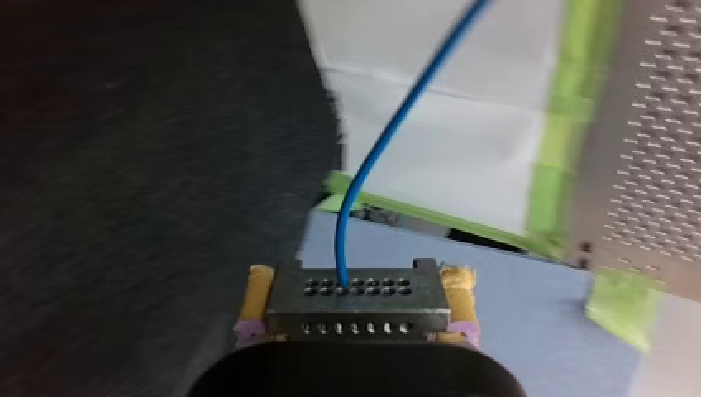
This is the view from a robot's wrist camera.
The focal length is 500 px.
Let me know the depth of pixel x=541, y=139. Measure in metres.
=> I'd estimate 0.521 m.
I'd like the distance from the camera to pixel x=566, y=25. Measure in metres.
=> Depth: 0.427 m.
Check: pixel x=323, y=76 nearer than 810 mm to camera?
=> Yep
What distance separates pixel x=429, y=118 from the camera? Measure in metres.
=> About 0.585 m from the camera.
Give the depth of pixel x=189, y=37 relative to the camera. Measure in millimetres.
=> I'd say 498 mm.
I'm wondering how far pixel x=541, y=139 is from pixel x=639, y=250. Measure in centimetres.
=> They're about 17.6 cm apart.
